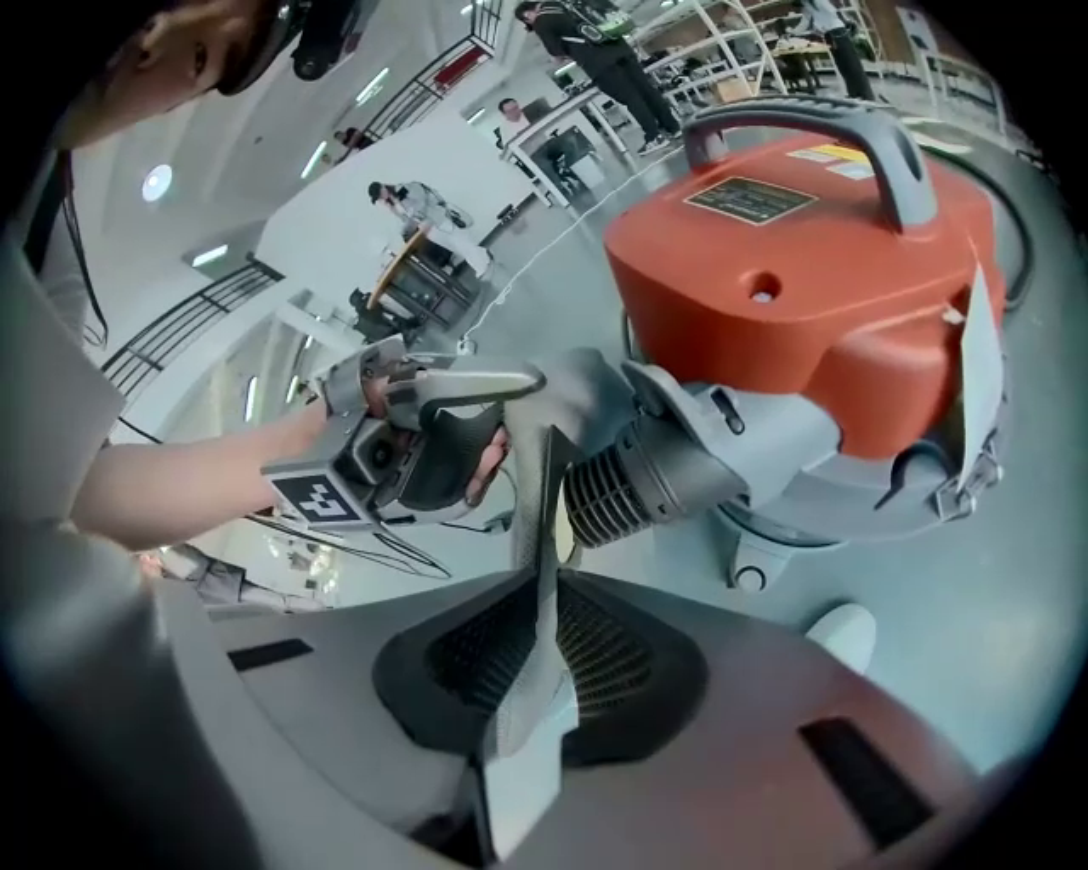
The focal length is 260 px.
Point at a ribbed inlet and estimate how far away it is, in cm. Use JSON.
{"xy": [606, 508], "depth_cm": 11.8}
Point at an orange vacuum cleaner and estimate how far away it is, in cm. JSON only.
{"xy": [731, 279], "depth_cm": 6.3}
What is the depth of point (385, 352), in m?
0.163
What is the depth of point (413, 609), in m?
0.064
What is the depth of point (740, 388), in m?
0.084
